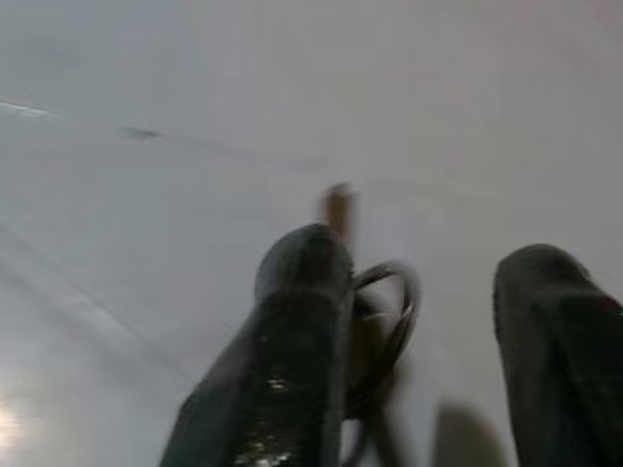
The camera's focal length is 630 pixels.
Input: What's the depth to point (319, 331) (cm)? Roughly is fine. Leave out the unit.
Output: 8
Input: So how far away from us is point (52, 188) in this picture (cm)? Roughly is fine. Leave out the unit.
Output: 11
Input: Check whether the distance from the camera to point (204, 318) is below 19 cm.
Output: yes
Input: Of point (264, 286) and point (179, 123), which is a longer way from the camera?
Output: point (179, 123)
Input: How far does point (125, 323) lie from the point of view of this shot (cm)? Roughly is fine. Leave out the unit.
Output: 10
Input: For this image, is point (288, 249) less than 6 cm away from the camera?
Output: no
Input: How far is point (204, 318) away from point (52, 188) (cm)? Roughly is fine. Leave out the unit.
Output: 3
